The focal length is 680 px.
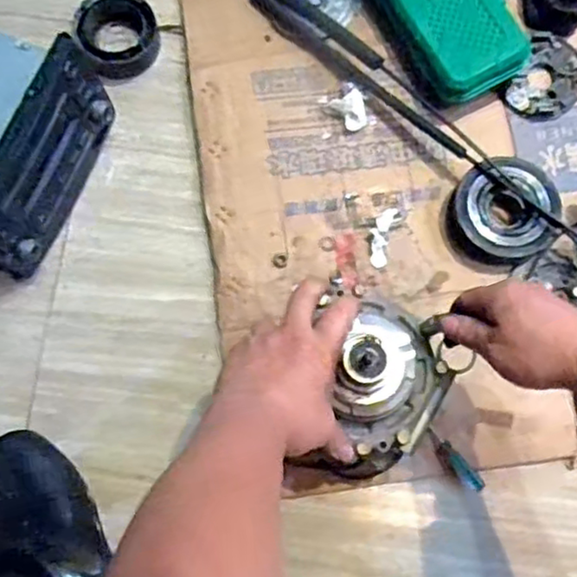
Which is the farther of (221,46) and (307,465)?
(221,46)

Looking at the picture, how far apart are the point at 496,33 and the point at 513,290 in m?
0.33

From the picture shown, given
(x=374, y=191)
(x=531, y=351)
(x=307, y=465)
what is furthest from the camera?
(x=374, y=191)

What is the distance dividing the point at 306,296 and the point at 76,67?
32.0 centimetres

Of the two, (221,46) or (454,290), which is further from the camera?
(221,46)

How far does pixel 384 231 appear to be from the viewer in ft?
2.25

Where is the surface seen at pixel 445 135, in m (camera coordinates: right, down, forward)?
(0.158, -0.155, 0.683)

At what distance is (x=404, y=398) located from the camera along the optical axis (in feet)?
1.72

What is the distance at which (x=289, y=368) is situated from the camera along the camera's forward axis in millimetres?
484

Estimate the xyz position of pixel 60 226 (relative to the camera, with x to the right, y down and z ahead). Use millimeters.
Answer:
(-232, -63, 692)

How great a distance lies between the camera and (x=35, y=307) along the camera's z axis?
0.69 metres

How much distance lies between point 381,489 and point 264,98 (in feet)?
1.38

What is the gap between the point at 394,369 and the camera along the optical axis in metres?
0.52

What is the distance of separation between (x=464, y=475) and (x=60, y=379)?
406 mm

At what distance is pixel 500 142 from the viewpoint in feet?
2.36

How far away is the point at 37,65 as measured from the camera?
0.62 metres

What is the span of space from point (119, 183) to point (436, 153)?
0.34 m

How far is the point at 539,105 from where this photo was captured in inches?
28.45

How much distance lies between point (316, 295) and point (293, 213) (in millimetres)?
186

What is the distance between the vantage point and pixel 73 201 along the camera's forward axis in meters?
0.70

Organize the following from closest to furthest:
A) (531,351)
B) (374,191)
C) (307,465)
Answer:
(531,351)
(307,465)
(374,191)

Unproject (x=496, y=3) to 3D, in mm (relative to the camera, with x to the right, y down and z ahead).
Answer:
(208, -286, 678)

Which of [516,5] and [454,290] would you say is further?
[516,5]
